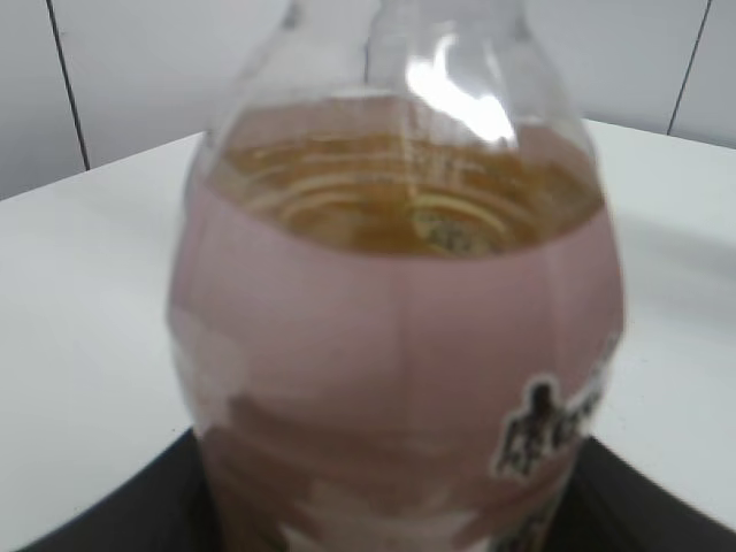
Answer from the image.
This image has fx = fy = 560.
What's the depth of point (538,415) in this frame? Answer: about 10.2 cm
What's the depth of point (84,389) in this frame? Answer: about 24.9 cm
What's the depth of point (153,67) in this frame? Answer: about 50.8 cm
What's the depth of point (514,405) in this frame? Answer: about 10.9 cm
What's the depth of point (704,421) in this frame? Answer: about 24.5 cm
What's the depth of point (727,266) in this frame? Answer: about 35.1 cm
